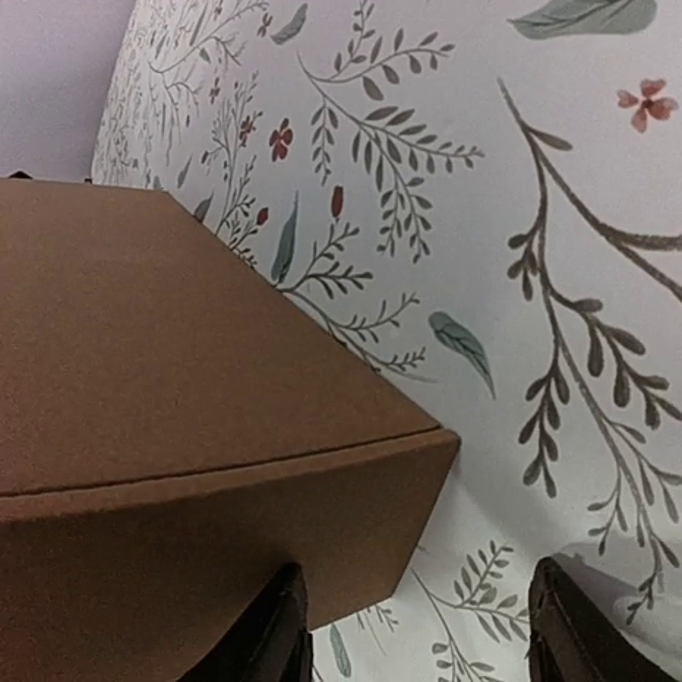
From where the fingers are now, what move reaches the lid at x=119, y=351? Give all three directions.
Answer: left: 2.5 inches / up: 1.7 inches / forward: 0.9 inches
The box at x=161, y=436 right of the gripper? Yes or no?
Answer: no
